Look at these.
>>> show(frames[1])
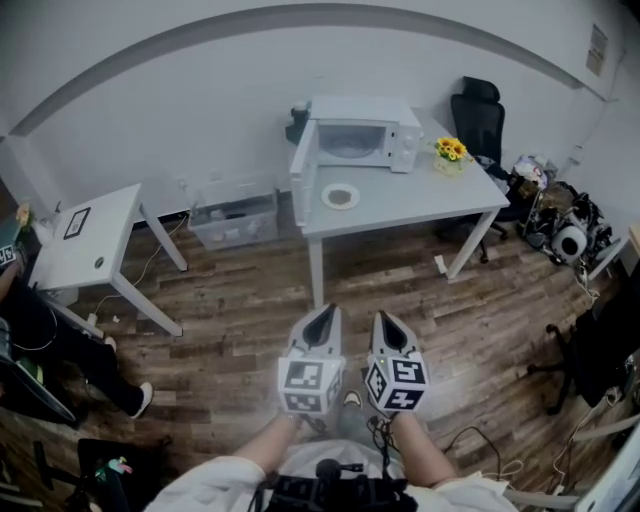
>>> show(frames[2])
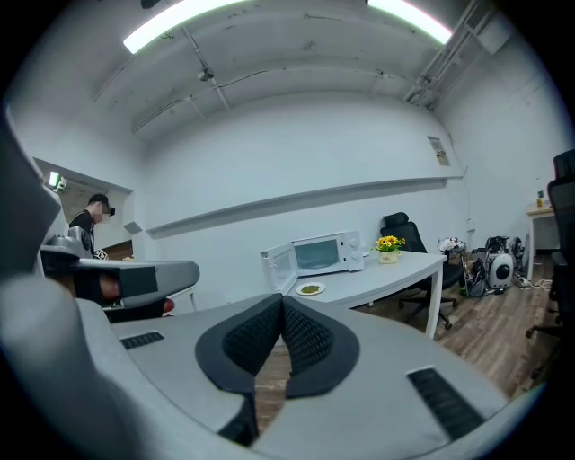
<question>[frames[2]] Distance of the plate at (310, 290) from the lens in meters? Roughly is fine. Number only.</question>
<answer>0.6</answer>
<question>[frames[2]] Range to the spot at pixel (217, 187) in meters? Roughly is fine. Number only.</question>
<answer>1.5</answer>
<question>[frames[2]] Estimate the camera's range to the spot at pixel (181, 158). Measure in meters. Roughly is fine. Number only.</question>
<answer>1.6</answer>
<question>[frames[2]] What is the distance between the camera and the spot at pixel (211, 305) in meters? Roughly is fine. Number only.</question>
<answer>1.6</answer>
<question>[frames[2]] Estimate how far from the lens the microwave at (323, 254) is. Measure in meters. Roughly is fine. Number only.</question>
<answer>1.1</answer>
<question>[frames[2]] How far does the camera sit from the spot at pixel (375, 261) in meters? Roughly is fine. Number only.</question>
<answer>0.9</answer>
